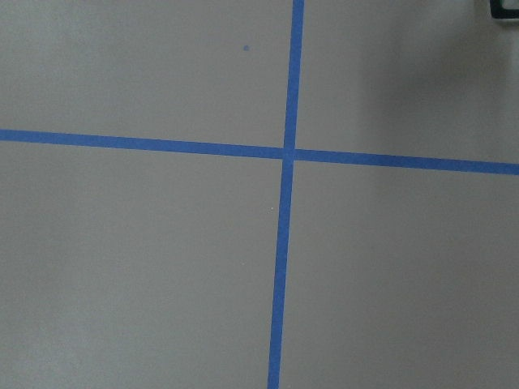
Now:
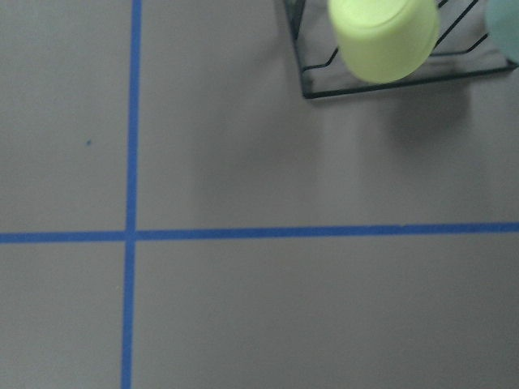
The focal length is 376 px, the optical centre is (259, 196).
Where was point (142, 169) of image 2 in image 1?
[306, 82]
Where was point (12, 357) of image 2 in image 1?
[151, 275]
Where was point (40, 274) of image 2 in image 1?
[187, 187]
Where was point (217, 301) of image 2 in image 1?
[380, 234]
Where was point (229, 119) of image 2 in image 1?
[406, 34]
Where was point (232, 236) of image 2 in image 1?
[401, 164]
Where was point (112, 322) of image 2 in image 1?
[263, 246]
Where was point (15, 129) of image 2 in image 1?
[168, 26]
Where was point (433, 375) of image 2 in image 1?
out of view
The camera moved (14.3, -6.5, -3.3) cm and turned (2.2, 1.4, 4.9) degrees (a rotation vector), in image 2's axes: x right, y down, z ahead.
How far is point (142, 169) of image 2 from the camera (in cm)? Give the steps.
In image 1: (306, 82)
Lens distortion: small
With the camera's turn undone = (306, 82) rotated by (-2.2, -1.4, -4.9) degrees = (287, 95)
Disparity in x = 287 − 142 = 145 px
Pixels from centre = 287 − 259 = 28 px
Depth = (focal length × move right − pixels from centre × move ahead) / disparity = (376 × 14.3 − 28 × (-3.3)) / 145 = (5376.8 − (-92.4)) / 145 = 5469.2 / 145 = 37.7 cm
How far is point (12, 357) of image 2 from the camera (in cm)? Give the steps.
In image 1: (151, 275)
Lens distortion: small
With the camera's turn undone = (151, 275) rotated by (-2.2, -1.4, -4.9) degrees = (148, 300)
Disparity in x = 148 − 12 = 136 px
Pixels from centre = 148 − 259 = -111 px
Depth = (focal length × move right − pixels from centre × move ahead) / disparity = (376 × 14.3 − (-111) × (-3.3)) / 136 = (5376.8 − 366.3) / 136 = 5010.5 / 136 = 36.8 cm
